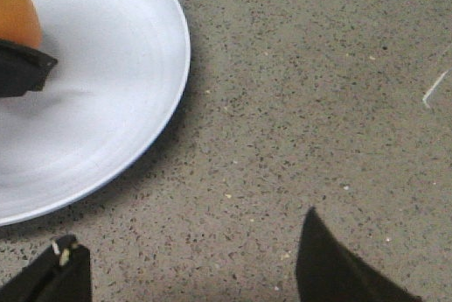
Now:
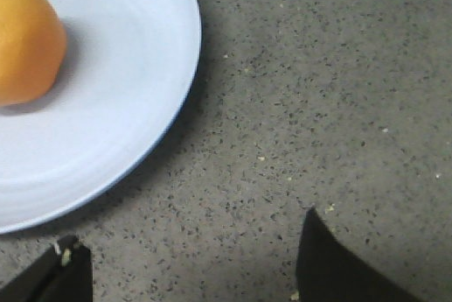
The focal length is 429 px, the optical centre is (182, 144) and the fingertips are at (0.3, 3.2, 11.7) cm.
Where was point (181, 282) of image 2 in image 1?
out of view
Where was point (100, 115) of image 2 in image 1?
[74, 126]
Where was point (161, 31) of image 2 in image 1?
[149, 55]
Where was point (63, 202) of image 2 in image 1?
[23, 209]
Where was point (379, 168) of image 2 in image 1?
[336, 224]
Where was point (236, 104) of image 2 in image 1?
[211, 139]
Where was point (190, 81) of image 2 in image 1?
[173, 108]
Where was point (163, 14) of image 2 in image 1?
[154, 39]
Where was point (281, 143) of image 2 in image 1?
[248, 184]
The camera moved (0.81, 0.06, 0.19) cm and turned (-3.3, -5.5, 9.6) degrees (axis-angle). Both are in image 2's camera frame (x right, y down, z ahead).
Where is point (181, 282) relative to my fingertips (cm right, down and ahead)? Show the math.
In image 1: out of view, so can't triangulate
Depth: about 21.4 cm
Right of the camera = (x - centre x) * depth / focal length = (181 - 182) * 21.4 / 429 = 0.0 cm
Down from the camera = (y - centre y) * depth / focal length = (282 - 144) * 21.4 / 429 = 6.9 cm
From the fingertips = (right, down, depth) - fingertips = (0.0, 6.9, 21.4) - (0.3, 3.2, 11.7) = (-0.3, 3.7, 9.7) cm
Between the fingers? no
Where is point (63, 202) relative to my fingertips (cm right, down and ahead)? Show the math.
In image 1: (23, 209)
Lens distortion: small
Without the rotation = (23, 209) rotated by (3.3, 5.5, -9.6) degrees = (80, 204)
Disparity in x = 80 - 63 = 17 px
Pixels from centre = 80 - 182 = -102 px
Depth = (focal length * move right - pixels from centre * move ahead) / disparity = (429 * 0.81 - (-102) * 0.19) / 17 = (347.49 - (-19.38)) / 17 = 366.87 / 17 = 21.6 cm
Right of the camera = (x - centre x) * depth / focal length = (63 - 182) * 21.6 / 429 = -6.0 cm
Down from the camera = (y - centre y) * depth / focal length = (202 - 144) * 21.6 / 429 = 2.9 cm
From the fingertips = (right, down, depth) - fingertips = (-6.0, 2.9, 21.6) - (0.3, 3.2, 11.7) = (-6.3, -0.3, 9.9) cm
Between the fingers? no
